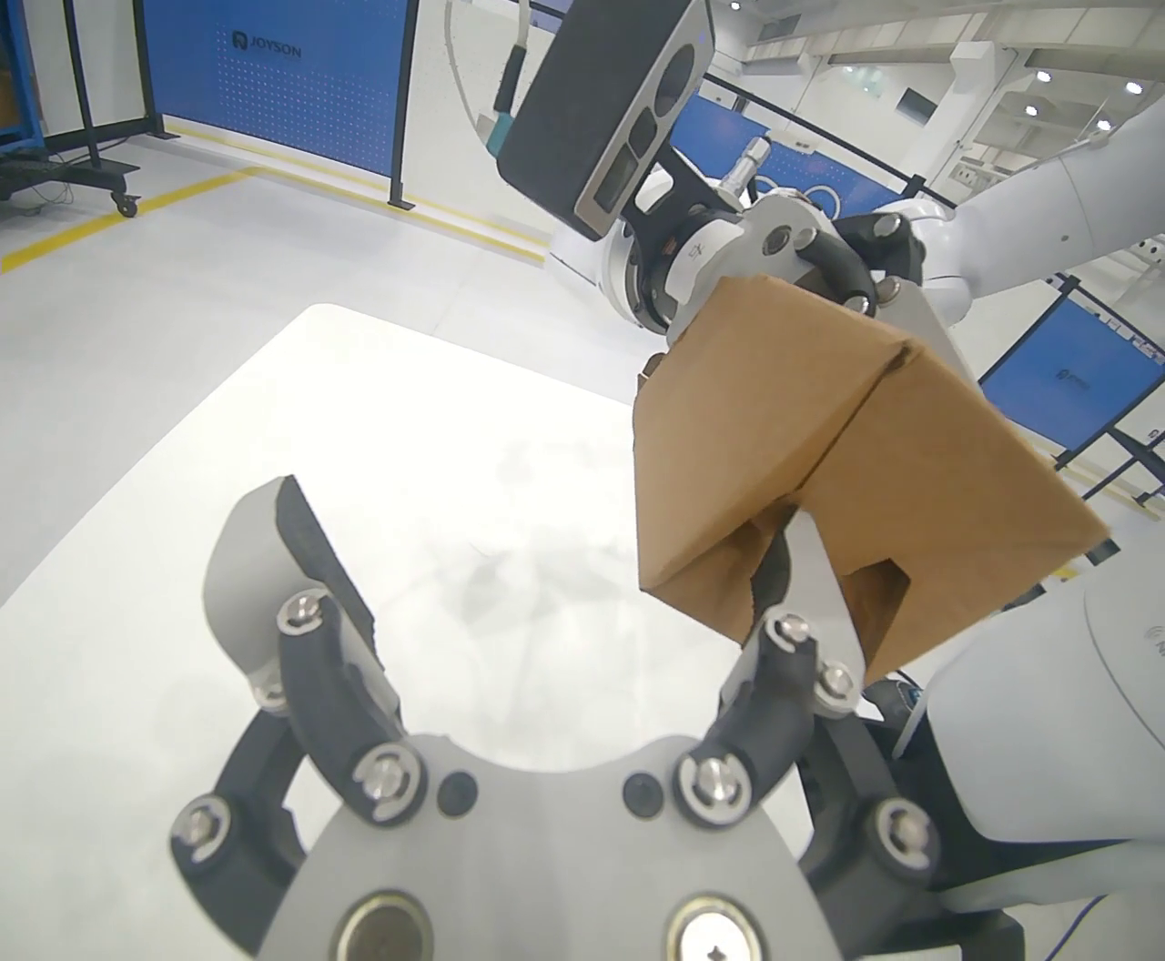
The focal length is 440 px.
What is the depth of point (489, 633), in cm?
35.2
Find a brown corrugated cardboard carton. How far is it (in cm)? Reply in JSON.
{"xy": [786, 399], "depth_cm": 9.8}
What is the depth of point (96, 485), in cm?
92.1
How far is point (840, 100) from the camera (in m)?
3.434
